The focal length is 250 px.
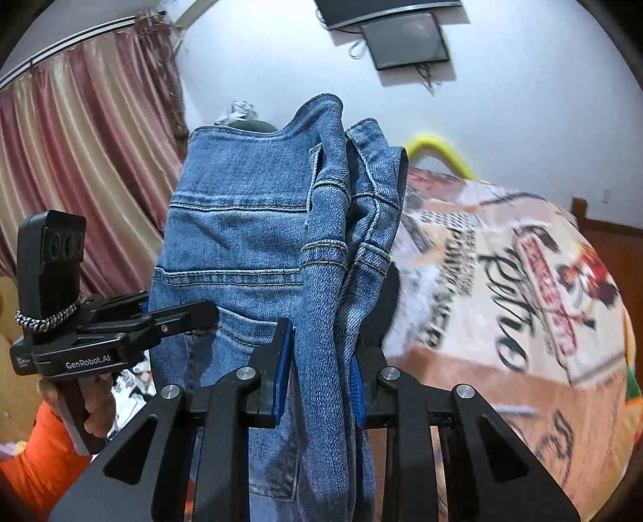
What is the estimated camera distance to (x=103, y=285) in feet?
3.706

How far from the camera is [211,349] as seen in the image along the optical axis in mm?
169

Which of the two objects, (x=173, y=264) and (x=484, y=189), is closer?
(x=173, y=264)

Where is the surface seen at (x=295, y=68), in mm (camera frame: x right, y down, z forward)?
(-113, -1198, 1146)

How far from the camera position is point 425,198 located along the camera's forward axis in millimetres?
574

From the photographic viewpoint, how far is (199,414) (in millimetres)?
62

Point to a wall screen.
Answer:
(406,40)

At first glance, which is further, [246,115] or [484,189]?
[246,115]

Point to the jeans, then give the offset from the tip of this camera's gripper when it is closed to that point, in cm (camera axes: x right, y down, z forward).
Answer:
[240, 240], offset (-5.3, -5.5, 4.0)

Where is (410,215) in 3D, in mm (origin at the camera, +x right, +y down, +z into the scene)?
(230, -122, 560)

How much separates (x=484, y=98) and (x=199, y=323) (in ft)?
4.752

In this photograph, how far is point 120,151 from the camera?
1.141 m

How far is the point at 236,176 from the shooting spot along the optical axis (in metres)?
0.180

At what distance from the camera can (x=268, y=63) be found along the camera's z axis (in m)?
1.173

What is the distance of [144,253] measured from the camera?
131.7 cm

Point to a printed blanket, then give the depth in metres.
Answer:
(502, 281), 0.359 metres

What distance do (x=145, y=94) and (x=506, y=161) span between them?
95.39 inches

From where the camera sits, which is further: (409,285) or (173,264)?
(409,285)

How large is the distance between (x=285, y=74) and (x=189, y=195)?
60.43 inches

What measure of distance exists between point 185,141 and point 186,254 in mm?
1984
